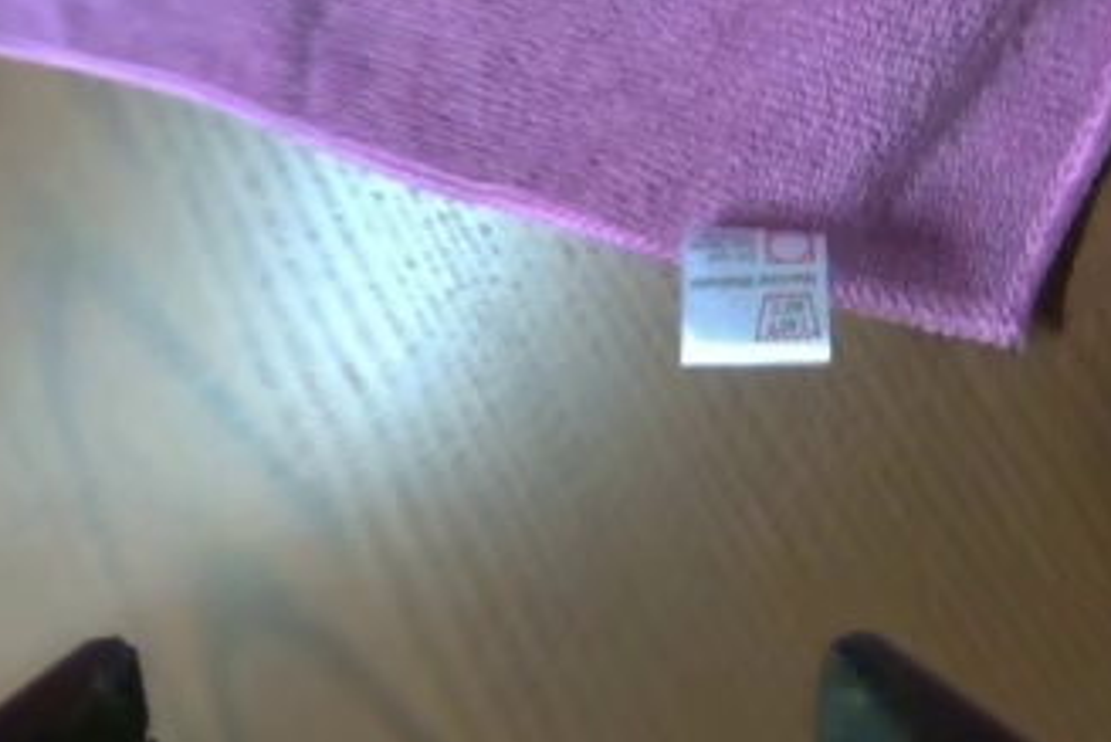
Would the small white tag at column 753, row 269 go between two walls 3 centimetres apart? Yes
